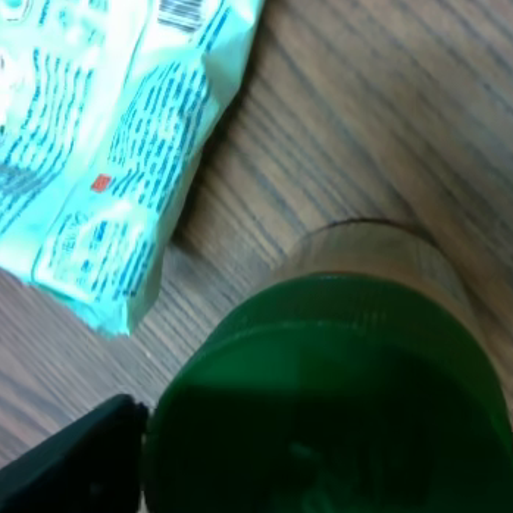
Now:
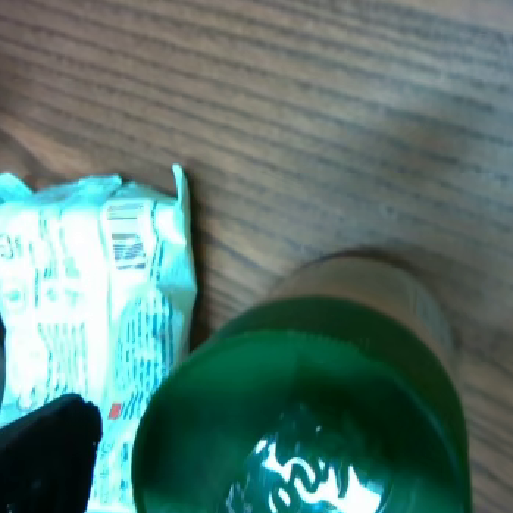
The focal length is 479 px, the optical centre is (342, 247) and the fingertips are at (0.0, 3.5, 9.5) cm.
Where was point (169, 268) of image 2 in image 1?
[224, 43]
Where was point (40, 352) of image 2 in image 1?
[26, 84]
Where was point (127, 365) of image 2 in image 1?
[134, 136]
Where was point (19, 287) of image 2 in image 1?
out of view
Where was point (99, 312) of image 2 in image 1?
[117, 63]
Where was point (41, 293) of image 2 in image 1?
[52, 12]
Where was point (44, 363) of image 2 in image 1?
[27, 100]
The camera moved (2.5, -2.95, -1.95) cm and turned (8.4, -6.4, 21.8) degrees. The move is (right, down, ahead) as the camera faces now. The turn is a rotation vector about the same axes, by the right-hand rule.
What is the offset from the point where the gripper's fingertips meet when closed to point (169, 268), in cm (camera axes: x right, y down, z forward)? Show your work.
Match in image 1: (224, 43)
Lens distortion: small
With the camera's turn undone = (224, 43) rotated by (-8.4, 6.4, -21.8) degrees = (233, 168)
Parallax in y = 168 - 268 = -100 px
Pixels from centre = 168 - 247 = -79 px
Depth = (focal length · move down - pixels from centre · move ahead) / parallax = (479 · (-2.95) - (-79) · (-1.95)) / (-100) = (-1413.05 - 154.05) / (-100) = -1567.1 / (-100) = 15.7 cm
Right of the camera = (x - centre x) · depth / focal length = (169 - 342) · 15.7 / 479 = -5.7 cm
Down from the camera = (y - centre y) · depth / focal length = (268 - 247) · 15.7 / 479 = 0.7 cm
Offset = (right, down, depth) - fingertips = (-5.7, 0.7, 15.7) - (0.0, 3.5, 9.5) = (-5.7, -2.8, 6.2) cm
Is that point where the fingertips would close? no
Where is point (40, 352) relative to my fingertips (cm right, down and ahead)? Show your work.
Match in image 1: (26, 84)
Lens distortion: small
With the camera's turn undone = (26, 84) rotated by (-8.4, 6.4, -21.8) degrees = (81, 272)
Parallax in y = 272 - 352 = -80 px
Pixels from centre = 272 - 247 = 25 px
Depth = (focal length · move down - pixels from centre · move ahead) / parallax = (479 · (-2.95) - 25 · (-1.95)) / (-80) = (-1413.05 - (-48.75)) / (-80) = -1364.3 / (-80) = 17.1 cm
Right of the camera ≈ -11.0 cm
Down from the camera ≈ 3.8 cm
Offset = (right, down, depth) - fingertips = (-11.0, 3.8, 17.1) - (0.0, 3.5, 9.5) = (-11.0, 0.3, 7.6) cm
Is that point where the fingertips would close? no
